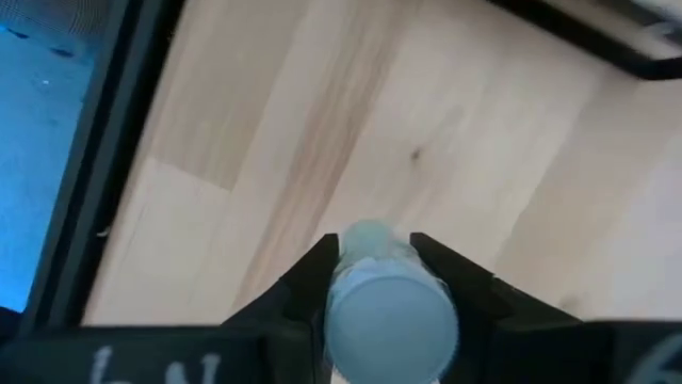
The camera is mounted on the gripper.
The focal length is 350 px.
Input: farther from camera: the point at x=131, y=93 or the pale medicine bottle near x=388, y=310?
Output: the point at x=131, y=93
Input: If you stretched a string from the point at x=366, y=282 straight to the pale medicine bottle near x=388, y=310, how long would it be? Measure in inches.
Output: about 0.3 inches
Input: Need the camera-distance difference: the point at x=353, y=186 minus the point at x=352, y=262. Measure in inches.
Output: about 3.9 inches
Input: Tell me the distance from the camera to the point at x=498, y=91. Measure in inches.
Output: about 6.4 inches
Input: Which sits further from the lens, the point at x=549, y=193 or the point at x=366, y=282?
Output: the point at x=549, y=193
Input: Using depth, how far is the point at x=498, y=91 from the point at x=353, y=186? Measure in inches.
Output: about 3.3 inches
